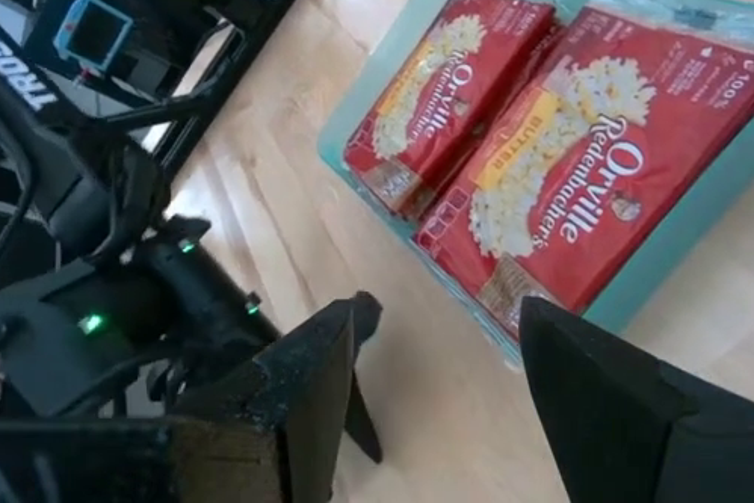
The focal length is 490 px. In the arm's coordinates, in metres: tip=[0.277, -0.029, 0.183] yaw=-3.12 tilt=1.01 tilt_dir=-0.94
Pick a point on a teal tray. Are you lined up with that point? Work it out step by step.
Teal tray: at (742, 162)
Going straight down, the gripper lands at: (668, 389)
Error right in the picture ≈ 0.058 m
Error up in the picture ≈ 0.091 m
Picture right, in the arm's axes = (cos(yaw), sin(yaw)) = (cos(-3.12), sin(-3.12)) = (-1.000, -0.022)
Picture up, in the arm's axes = (-sin(yaw), cos(yaw)) = (0.022, -1.000)
Move = error right · picture right + error up · picture up = 0.058 · (-1.000, -0.022) + 0.091 · (0.022, -1.000) = (-0.056, -0.092) m
Target = tip + move = (0.277, -0.029) + (-0.056, -0.092) = (0.221, -0.121) m
Length of the move = √((-0.056)² + (-0.092)²) = 0.108 m
Lined up (within 0.02 m)? 0.108 ≥ 0.02, so no
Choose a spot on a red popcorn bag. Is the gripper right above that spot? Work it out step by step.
Red popcorn bag: at (648, 88)
Going straight down, the gripper lands at: (668, 389)
Error right in the picture ≈ 0.035 m (measured parallel to the ground, though from here the point appears left of the landing spot)
Error up in the picture ≈ 0.125 m
Picture right, in the arm's axes = (cos(yaw), sin(yaw)) = (cos(-3.12), sin(-3.12)) = (-1.000, -0.022)
Picture up, in the arm's axes = (-sin(yaw), cos(yaw)) = (0.022, -1.000)
Move = error right · picture right + error up · picture up = 0.035 · (-1.000, -0.022) + 0.125 · (0.022, -1.000) = (-0.032, -0.126) m
Target = tip + move = (0.277, -0.029) + (-0.032, -0.126) = (0.245, -0.155) m
Length of the move = √((-0.032)² + (-0.126)²) = 0.130 m
Lined up (within 0.02 m)? 0.130 ≥ 0.02, so no
